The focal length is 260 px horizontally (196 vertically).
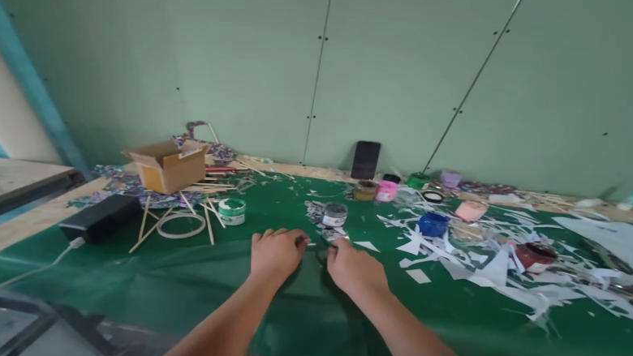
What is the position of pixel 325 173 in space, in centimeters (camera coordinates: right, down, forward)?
(2.6, -1.3, 84.1)

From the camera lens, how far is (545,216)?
77.2 cm

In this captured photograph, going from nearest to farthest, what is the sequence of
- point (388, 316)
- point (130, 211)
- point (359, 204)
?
point (388, 316) < point (130, 211) < point (359, 204)

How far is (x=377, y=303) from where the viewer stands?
313mm

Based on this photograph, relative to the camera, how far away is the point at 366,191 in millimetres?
687

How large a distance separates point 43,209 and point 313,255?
576mm

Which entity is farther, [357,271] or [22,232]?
[22,232]

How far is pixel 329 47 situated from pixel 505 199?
2.436 ft

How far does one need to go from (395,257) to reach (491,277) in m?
0.160

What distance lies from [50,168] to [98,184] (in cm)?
18.5

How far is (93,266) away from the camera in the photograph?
0.351 metres

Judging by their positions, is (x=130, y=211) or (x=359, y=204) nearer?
(x=130, y=211)

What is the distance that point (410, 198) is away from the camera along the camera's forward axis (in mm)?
744

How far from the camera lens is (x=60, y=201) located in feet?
1.750

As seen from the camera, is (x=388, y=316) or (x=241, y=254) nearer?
(x=388, y=316)

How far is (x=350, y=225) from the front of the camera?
0.579 meters

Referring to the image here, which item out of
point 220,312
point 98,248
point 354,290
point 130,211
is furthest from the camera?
point 130,211

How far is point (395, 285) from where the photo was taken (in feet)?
1.363

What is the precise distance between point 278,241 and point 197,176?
378 mm

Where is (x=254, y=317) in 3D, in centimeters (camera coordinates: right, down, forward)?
(-7.0, 21.2, 27.3)

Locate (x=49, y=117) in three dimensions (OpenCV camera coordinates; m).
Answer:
(-0.862, -0.260, 0.814)

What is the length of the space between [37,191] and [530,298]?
3.577ft

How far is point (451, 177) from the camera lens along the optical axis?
853mm
